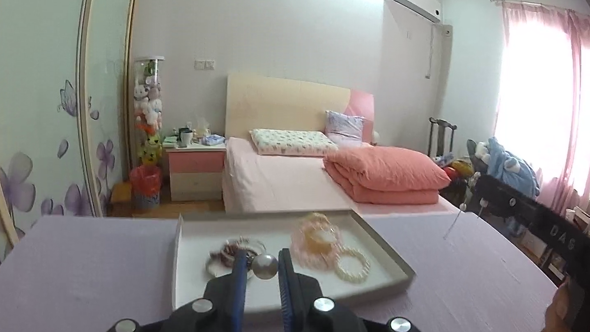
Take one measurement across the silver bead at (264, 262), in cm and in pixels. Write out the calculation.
True span ≈ 1.3 cm
Edge pixels: (263, 279), (265, 253)
Span in pixels = √((265 - 263)² + (279 - 253)²) = 26 px
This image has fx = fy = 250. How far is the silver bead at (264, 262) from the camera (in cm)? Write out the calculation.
Depth = focal length · true span / span in pixels = 250 · 1.3 / 26 = 12.5 cm
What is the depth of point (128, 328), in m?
0.059
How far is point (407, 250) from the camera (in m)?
0.419
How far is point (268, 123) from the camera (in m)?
2.203
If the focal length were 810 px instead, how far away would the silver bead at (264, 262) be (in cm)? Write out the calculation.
Depth = focal length · true span / span in pixels = 810 · 1.3 / 26 = 40.5 cm
